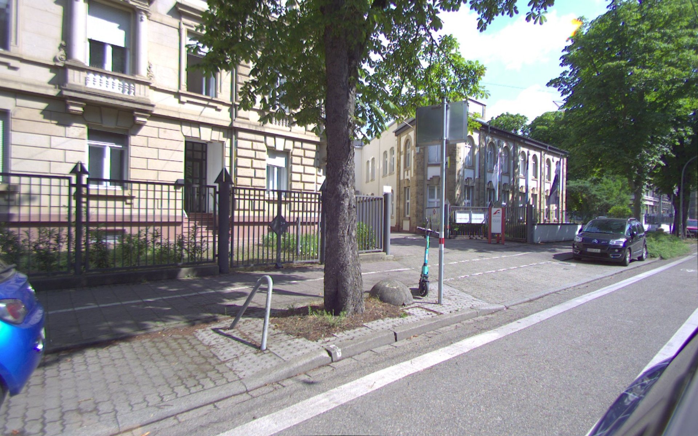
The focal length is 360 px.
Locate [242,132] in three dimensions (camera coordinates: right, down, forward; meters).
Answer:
(-4.11, -3.14, 14.54)

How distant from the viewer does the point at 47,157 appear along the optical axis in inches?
427

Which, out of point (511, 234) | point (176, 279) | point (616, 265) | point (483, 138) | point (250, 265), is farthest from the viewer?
point (483, 138)

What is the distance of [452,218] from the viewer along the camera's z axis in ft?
68.6

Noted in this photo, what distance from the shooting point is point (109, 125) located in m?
11.9

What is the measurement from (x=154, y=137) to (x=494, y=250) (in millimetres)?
13815

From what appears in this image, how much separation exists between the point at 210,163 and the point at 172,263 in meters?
8.99

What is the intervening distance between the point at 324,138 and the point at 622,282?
40.1ft

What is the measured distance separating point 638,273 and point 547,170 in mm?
26330

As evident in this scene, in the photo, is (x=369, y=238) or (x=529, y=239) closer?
(x=369, y=238)

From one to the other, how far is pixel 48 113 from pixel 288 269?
883 centimetres

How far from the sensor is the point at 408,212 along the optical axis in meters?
28.0

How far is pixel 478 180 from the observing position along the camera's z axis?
26497 millimetres

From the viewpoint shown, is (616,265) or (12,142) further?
(616,265)

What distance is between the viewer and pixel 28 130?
10578 millimetres

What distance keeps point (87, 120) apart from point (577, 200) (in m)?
54.7

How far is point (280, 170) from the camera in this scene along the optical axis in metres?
16.6

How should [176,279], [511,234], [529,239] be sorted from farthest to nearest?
1. [511,234]
2. [529,239]
3. [176,279]

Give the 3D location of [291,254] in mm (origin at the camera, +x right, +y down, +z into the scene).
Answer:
(-1694, 1259, 11505)

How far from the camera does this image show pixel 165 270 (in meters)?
7.40

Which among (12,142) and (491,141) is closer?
(12,142)

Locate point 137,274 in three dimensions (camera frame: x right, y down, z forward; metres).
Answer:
(-4.06, 1.15, 7.08)

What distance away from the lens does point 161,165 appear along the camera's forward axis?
1284 centimetres
